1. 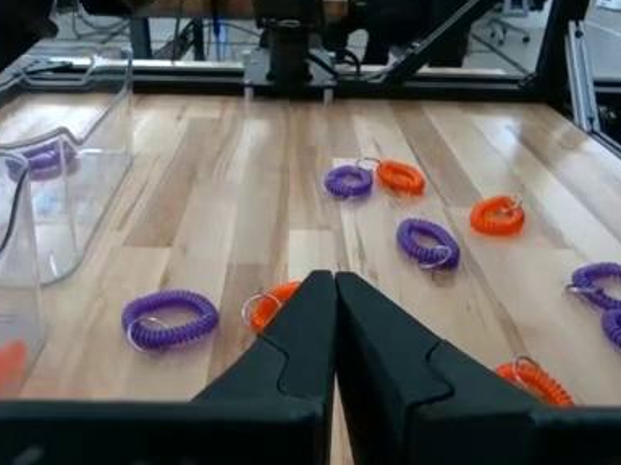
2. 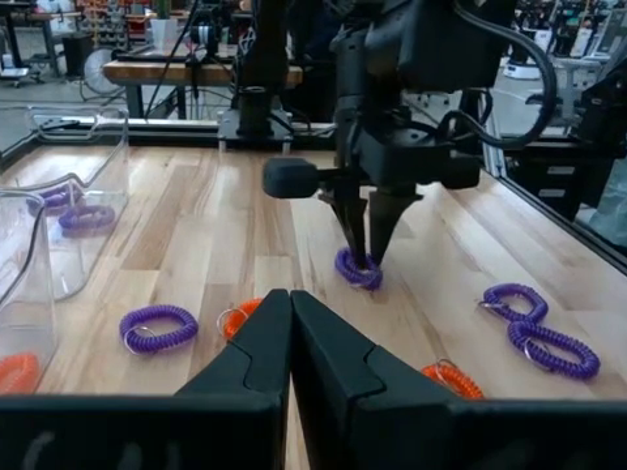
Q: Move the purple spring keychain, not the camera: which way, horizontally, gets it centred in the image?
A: right
